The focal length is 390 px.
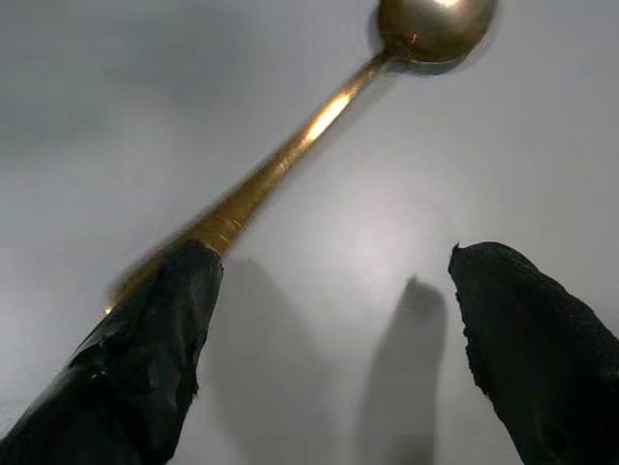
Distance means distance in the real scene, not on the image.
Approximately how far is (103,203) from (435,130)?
10.5 cm

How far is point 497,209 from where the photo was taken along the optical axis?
0.409 ft

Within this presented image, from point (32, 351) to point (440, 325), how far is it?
0.363 ft

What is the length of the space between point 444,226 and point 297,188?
0.155 feet

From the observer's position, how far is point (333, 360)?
11.0cm

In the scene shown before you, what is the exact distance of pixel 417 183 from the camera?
125 millimetres

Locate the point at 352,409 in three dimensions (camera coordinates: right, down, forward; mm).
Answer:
(12, 49, 107)

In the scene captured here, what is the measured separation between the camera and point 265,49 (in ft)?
0.417

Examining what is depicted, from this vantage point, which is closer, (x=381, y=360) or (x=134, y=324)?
(x=134, y=324)

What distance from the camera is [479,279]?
86 millimetres

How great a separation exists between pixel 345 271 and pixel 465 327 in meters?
0.038

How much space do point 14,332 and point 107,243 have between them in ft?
0.105

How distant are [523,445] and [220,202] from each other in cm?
9.0

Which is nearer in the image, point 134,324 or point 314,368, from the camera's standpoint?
point 134,324

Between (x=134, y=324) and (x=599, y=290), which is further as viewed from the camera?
(x=599, y=290)

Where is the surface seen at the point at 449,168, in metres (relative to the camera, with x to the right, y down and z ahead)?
(0.045, -0.020, 0.127)

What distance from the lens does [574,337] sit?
0.202 ft

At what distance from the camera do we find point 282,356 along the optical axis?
109 mm

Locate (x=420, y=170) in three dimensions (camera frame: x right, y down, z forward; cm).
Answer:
(3.6, -1.9, 12.6)

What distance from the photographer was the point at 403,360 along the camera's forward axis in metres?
0.112

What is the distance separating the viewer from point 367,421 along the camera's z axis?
107 mm
